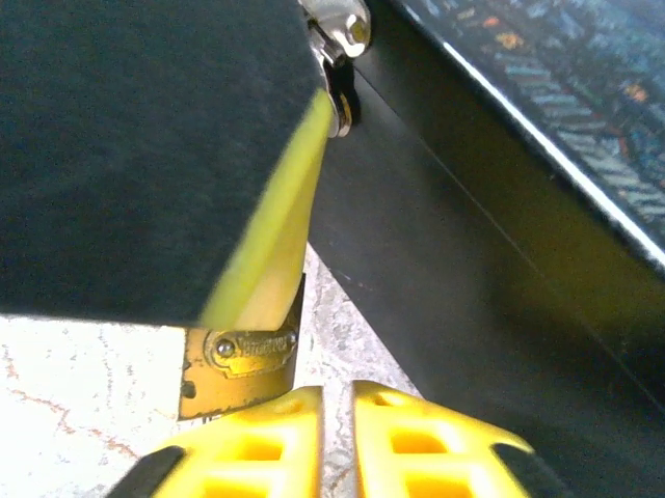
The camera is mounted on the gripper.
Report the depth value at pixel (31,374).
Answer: ~102 millimeters
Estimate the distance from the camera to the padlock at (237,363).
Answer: ~70 millimeters
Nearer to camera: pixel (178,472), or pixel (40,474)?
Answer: pixel (178,472)
